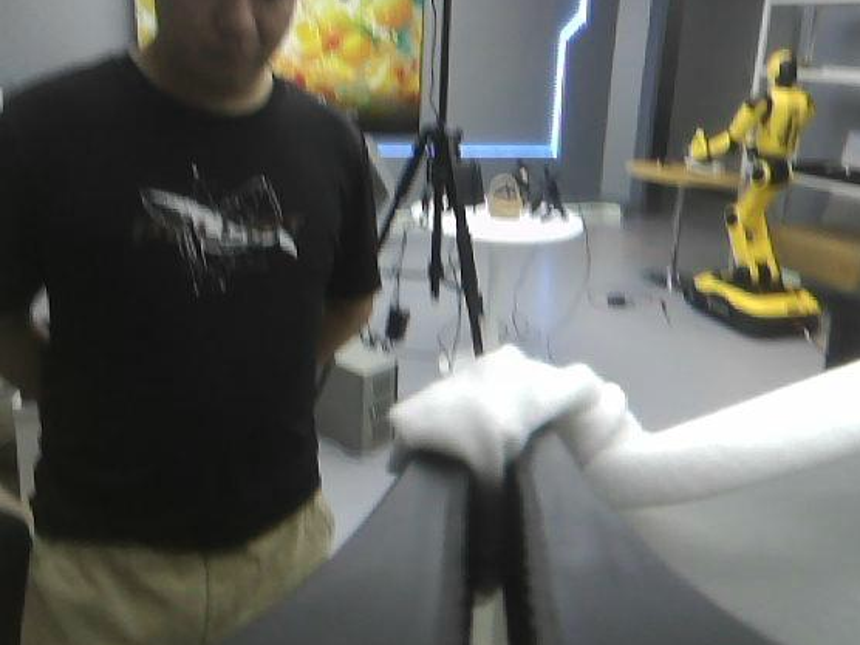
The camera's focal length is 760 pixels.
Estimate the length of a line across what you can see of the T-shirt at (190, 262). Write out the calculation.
True size ≈ 42.0 cm
Edges: (190, 107), (190, 548)
Size in the image = 548 − 107 = 441 px
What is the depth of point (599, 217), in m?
5.776
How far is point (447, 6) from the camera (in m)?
1.820
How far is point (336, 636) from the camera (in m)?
0.061
